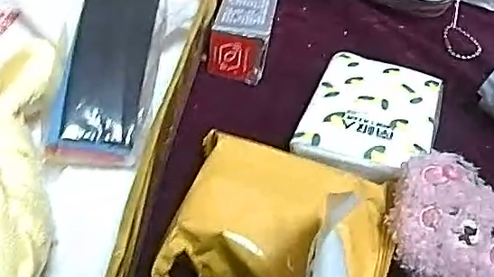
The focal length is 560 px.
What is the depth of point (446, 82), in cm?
28.9
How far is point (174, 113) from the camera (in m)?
0.203
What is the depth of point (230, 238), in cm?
16.3
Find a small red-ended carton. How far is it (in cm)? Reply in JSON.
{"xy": [249, 17], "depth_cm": 25.3}
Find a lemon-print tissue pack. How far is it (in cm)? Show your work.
Pixel: (371, 116)
Opposite edges: (310, 100), (435, 133)
Apparent span = √((435 - 310)² + (133 - 100)²) = 129 px
Real span ≈ 5.2 cm
Depth = focal length × real span / apparent span = 560 × 5.2 / 129 = 22.6 cm
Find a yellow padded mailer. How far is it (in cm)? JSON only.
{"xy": [263, 220], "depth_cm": 16.8}
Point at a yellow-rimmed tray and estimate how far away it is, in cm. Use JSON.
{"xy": [130, 221], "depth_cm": 14.8}
